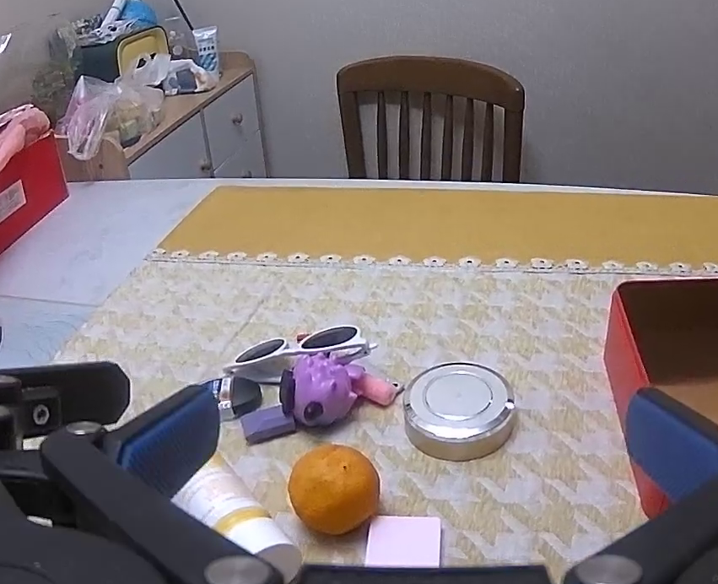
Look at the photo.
Comparing how far point (691, 297) and point (698, 101) are from the camera, the nearer is point (691, 297).
Looking at point (439, 39) and point (423, 256), the one further back is point (439, 39).
The distance from point (698, 101) to point (439, 39) is 2.0ft.
Seen from the camera, of point (501, 138) and point (478, 297) the further one is point (501, 138).
